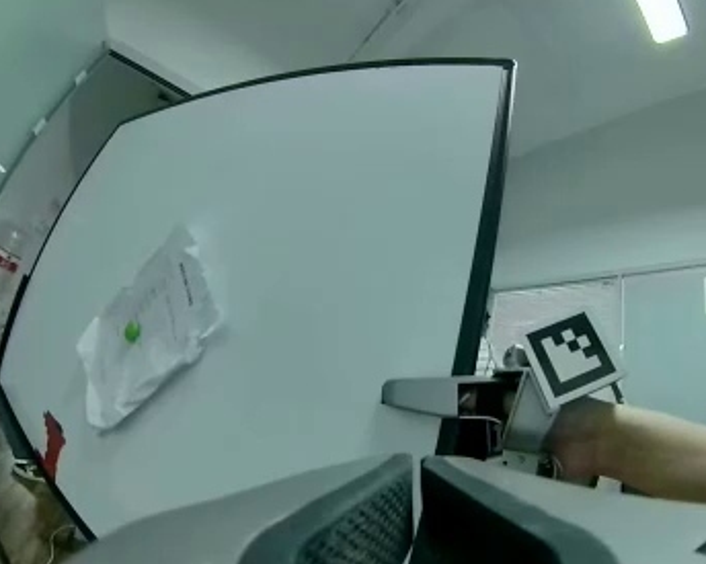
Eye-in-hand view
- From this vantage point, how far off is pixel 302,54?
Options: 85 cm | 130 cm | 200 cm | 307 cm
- 200 cm
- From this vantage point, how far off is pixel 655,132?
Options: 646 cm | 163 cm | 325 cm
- 163 cm
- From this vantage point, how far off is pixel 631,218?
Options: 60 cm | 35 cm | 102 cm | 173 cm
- 173 cm
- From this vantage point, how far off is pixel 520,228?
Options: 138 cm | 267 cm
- 267 cm
